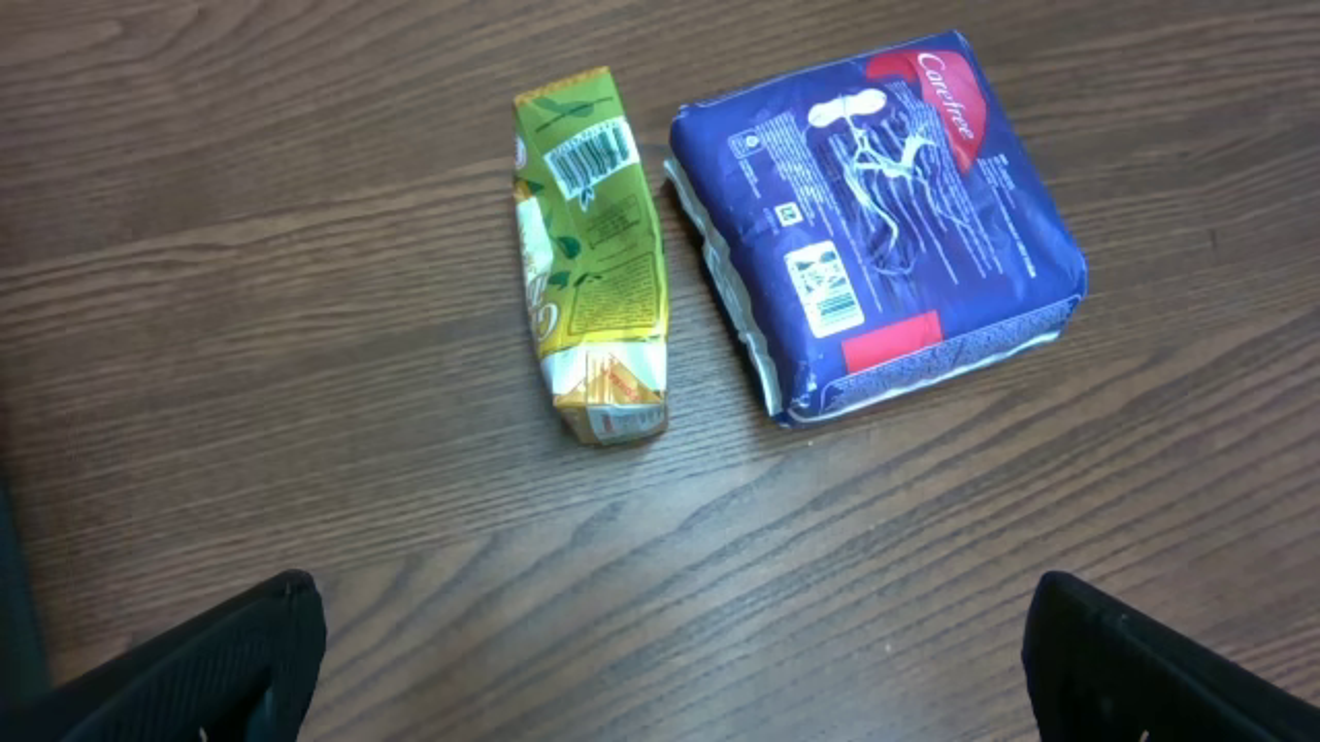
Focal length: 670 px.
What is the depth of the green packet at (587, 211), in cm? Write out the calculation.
True size ≈ 13.6 cm
Edge pixels: (572, 78), (614, 442)
Apparent size = √((614 - 572)² + (442 - 78)²) = 366 px
Depth = focal length × true size / apparent size = 670 × 13.6 / 366 = 24.9 cm
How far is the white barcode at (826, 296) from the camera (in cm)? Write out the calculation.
True size ≈ 3.2 cm
Edge pixels: (807, 245), (840, 330)
Apparent size = √((840 - 807)² + (330 - 245)²) = 91 px
Depth = focal length × true size / apparent size = 670 × 3.2 / 91 = 23.6 cm
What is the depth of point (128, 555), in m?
0.251
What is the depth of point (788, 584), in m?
0.260
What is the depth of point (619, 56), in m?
0.326
